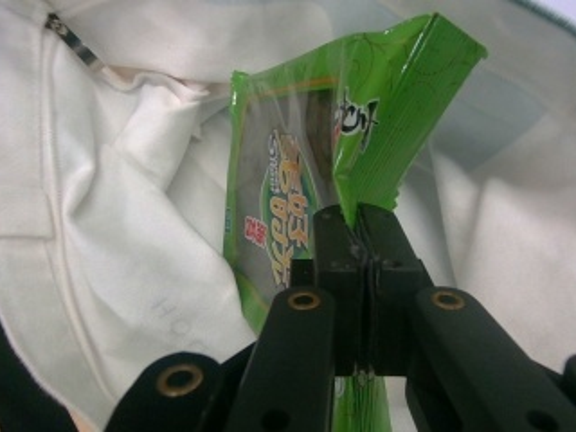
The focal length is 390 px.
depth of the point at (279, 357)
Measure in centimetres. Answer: Looks like 5.8 cm.
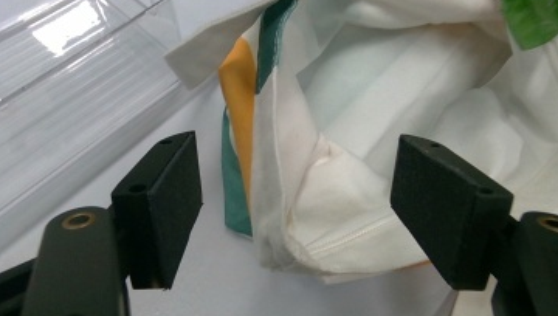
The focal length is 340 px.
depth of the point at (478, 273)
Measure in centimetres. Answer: Looks like 7.9 cm.
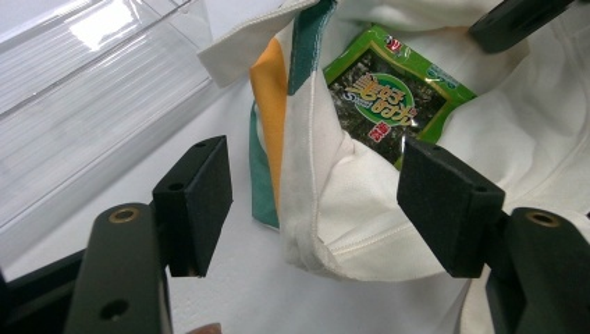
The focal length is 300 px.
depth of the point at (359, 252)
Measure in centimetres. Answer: Looks like 12.8 cm.
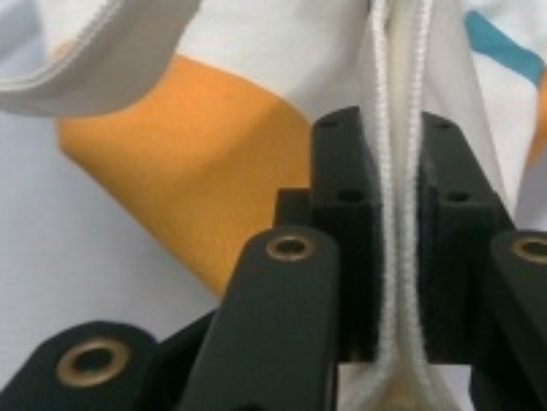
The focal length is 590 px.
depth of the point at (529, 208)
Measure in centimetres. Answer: Looks like 25.3 cm.
